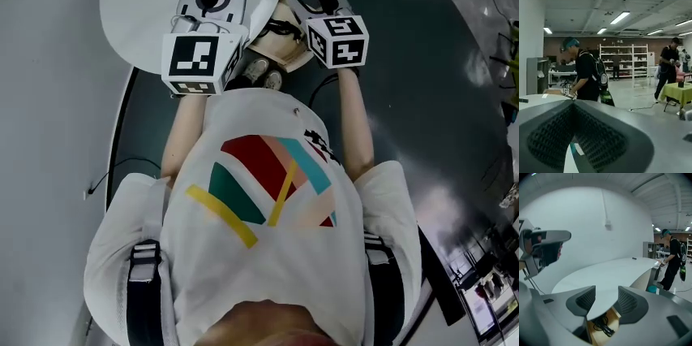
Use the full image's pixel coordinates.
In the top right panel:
* **viewer distance to the yellow-green table near (680, 92):** 2.50m
* **lens-to-spot at (627, 19) distance:** 3.97m
* **the spot at (626, 66) range from camera:** 5.13m
* **depth reading for the spot at (644, 8):** 3.44m
* **depth to the spot at (622, 8):** 3.26m
